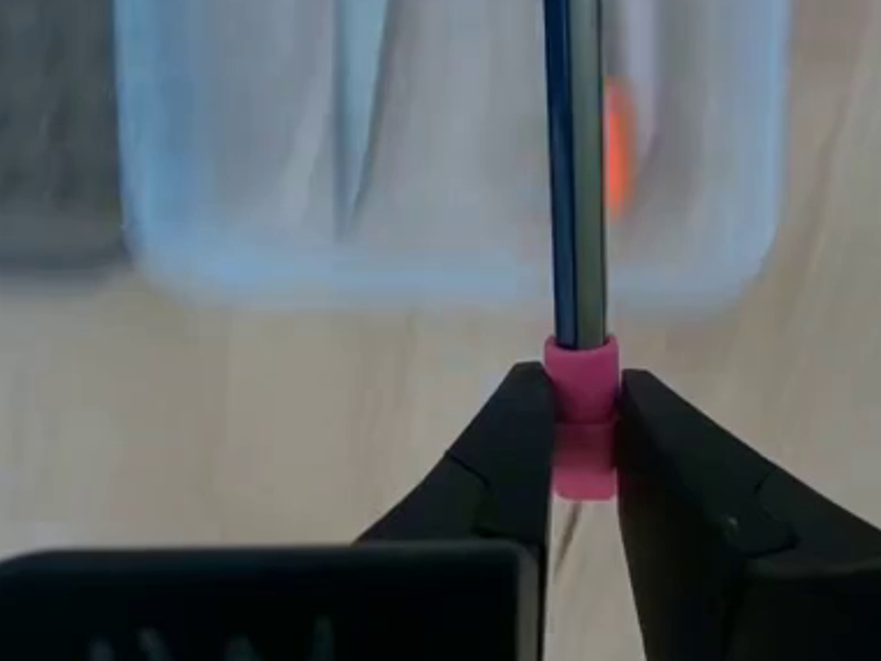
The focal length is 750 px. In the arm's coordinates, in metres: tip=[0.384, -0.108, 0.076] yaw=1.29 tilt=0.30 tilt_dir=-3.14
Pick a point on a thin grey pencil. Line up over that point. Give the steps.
Thin grey pencil: at (583, 86)
Going straight down, the gripper lands at: (593, 336)
Gap right in the picture ≈ -0.001 m
Gap up in the picture ≈ 0.043 m
Picture right, in the arm's axes = (cos(yaw), sin(yaw)) = (cos(1.29), sin(1.29)) = (0.277, 0.961)
Picture up, in the arm's axes = (-sin(yaw), cos(yaw)) = (-0.961, 0.277)
Move = gap right · picture right + gap up · picture up = -0.001 · (0.277, 0.961) + 0.043 · (-0.961, 0.277) = (-0.042, 0.011) m
New position = tip + move = (0.384, -0.108) + (-0.042, 0.011) = (0.342, -0.097) m
Distance to move = √((-0.042)² + 0.011²) = 0.043 m
Lined up to begin with (within 0.02 m)? 0.043 ≥ 0.02, so no
